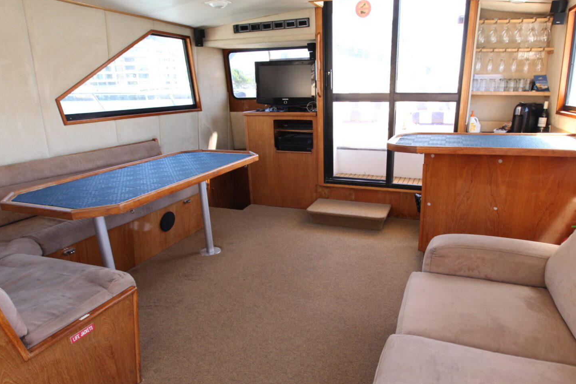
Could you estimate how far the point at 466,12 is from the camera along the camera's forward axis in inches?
145

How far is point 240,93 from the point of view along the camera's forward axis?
571 centimetres

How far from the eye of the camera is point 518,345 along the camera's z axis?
4.46 feet

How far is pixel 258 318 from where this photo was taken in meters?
2.50

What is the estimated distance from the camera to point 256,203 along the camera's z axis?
16.4 ft

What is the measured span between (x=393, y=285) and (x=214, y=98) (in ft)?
12.4

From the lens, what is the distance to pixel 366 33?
4.19 metres

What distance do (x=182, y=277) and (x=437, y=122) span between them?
2997 mm

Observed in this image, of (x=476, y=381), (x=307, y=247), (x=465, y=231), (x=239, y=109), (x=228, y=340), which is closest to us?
(x=476, y=381)

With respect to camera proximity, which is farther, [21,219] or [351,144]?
[351,144]

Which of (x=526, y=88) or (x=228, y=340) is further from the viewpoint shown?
(x=526, y=88)

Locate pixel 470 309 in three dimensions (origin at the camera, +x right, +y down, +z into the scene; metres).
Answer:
(0.78, 0.50, 1.56)

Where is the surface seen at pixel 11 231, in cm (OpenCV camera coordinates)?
(-191, 28, 289)

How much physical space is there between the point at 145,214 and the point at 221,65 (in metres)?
2.90

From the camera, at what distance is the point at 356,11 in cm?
411

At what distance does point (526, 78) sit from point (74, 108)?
4.28m

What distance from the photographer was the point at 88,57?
3941mm

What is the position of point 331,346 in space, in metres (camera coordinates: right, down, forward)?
(0.25, 0.88, 2.16)

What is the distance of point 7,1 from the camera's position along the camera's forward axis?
10.8 ft

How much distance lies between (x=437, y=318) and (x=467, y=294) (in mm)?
258

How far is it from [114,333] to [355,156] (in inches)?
132

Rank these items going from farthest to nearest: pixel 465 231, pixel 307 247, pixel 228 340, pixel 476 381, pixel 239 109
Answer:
pixel 239 109 > pixel 307 247 > pixel 465 231 > pixel 228 340 > pixel 476 381

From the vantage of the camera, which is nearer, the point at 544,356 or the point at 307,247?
the point at 544,356
